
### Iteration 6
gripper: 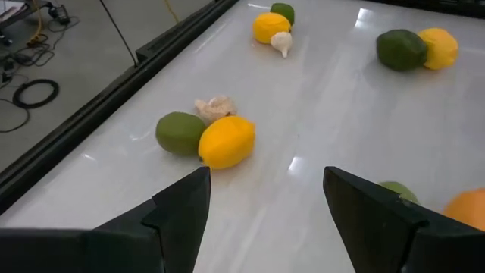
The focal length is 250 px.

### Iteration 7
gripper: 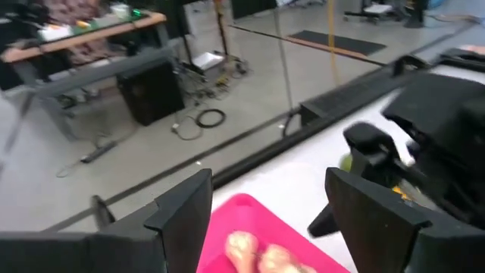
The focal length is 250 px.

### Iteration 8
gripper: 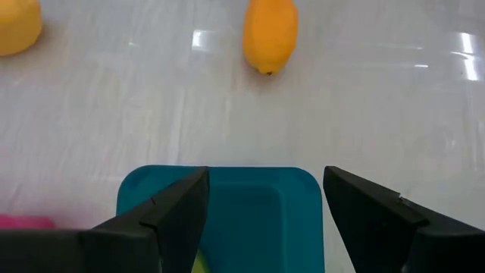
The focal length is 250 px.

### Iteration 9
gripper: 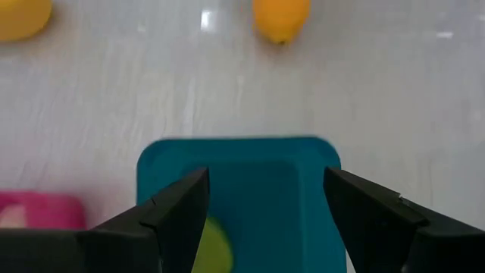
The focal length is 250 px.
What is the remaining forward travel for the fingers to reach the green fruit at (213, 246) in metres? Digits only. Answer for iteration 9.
0.033
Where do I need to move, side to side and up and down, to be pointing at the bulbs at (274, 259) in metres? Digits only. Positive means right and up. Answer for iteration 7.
[0.021, -0.157]
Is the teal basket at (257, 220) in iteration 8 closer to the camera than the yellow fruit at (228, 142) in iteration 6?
yep
